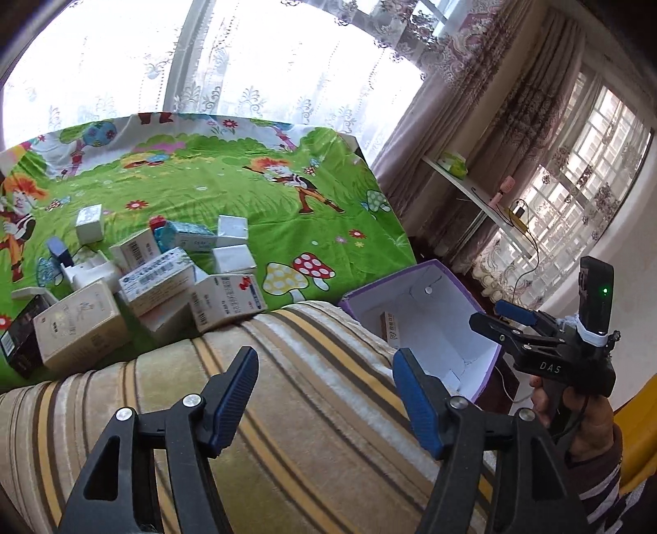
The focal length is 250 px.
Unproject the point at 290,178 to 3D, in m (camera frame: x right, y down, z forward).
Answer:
(-0.077, -0.238, 0.537)

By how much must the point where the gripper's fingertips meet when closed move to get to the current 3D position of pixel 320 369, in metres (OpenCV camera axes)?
(-0.002, 0.025, 0.041)

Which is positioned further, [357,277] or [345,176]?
[345,176]

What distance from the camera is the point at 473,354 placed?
48.4 centimetres

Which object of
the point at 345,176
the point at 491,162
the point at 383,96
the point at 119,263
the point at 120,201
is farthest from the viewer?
the point at 491,162

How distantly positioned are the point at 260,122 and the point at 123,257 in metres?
0.663

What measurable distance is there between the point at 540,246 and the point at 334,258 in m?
1.601

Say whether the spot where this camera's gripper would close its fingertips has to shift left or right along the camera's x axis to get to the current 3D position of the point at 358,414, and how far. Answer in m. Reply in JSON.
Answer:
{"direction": "right", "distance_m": 0.022}

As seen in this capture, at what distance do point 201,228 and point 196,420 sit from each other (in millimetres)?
278

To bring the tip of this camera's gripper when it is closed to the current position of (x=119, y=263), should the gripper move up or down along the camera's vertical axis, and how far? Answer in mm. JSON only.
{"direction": "up", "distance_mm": 56}

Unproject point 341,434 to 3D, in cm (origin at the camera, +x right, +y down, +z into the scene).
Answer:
(1.0, 8.8, 12.9)

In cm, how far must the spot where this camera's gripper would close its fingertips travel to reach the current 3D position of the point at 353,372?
5.7

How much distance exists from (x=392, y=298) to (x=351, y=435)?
437 mm

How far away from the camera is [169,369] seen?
14.7cm

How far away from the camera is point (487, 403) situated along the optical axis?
101.6 centimetres

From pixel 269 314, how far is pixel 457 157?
1168mm

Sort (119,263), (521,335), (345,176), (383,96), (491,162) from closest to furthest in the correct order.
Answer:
(521,335), (119,263), (345,176), (383,96), (491,162)

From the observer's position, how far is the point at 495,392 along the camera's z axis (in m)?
1.090

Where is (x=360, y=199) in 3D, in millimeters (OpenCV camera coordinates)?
(84, -196, 559)

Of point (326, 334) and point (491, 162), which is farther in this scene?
point (491, 162)

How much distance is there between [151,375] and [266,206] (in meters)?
0.357

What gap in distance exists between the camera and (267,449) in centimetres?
11.4

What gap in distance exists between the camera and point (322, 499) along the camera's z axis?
0.095 metres

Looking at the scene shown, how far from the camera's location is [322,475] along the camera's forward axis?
107 mm

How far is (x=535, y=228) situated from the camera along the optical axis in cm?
117.5

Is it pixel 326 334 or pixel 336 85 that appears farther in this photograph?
pixel 336 85

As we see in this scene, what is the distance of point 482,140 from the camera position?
3.937 ft
